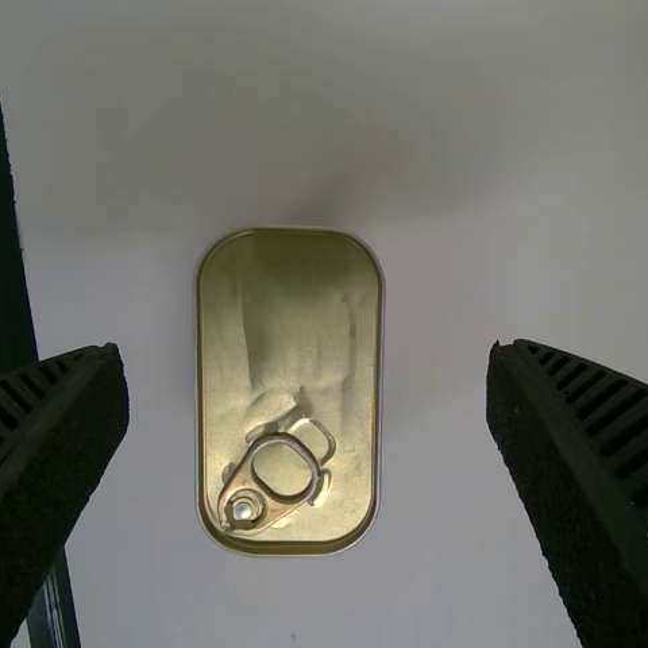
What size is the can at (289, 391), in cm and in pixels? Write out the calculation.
Actual size ≈ 10.1 cm
Opposite edges: (289, 227), (289, 554)
Size in pixels = 554 - 227 = 327 px
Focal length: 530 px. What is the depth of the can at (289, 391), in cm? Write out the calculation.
Distance from the camera = focal length * actual size / size in pixels = 530 * 10.1 / 327 = 16.4 cm
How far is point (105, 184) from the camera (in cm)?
19.6
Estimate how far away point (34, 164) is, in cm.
19.3
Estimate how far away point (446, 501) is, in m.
0.217
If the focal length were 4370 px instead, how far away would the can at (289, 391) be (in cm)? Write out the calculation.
Distance from the camera = focal length * actual size / size in pixels = 4370 * 10.1 / 327 = 135.0 cm
